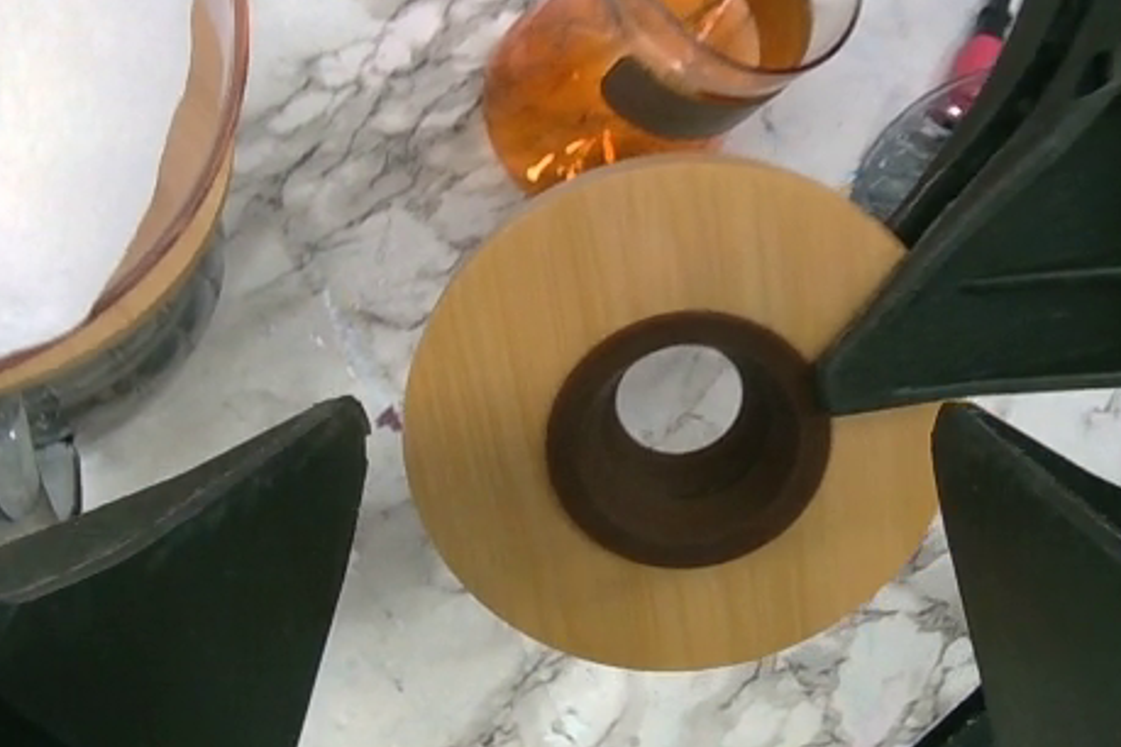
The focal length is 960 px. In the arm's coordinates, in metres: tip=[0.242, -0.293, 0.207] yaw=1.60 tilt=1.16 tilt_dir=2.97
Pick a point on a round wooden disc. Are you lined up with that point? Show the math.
Round wooden disc: pixel (631, 242)
Where the gripper would land, going straight down: (549, 451)
Error right in the picture: about 0.008 m
Error up in the picture: about 0.039 m
Picture right, in the arm's axes = (cos(yaw), sin(yaw)) = (cos(1.60), sin(1.60)) = (-0.029, 1.000)
Picture up, in the arm's axes = (-sin(yaw), cos(yaw)) = (-1.000, -0.029)
Move = error right * picture right + error up * picture up = 0.008 * (-0.029, 1.000) + 0.039 * (-1.000, -0.029) = (-0.039, 0.007) m
Goal = tip + move = (0.242, -0.293) + (-0.039, 0.007) = (0.203, -0.286) m
Length of the move = sqrt((-0.039)^2 + 0.007^2) = 0.040 m
Lined up (within 0.02 m)? 0.040 >= 0.02, so no
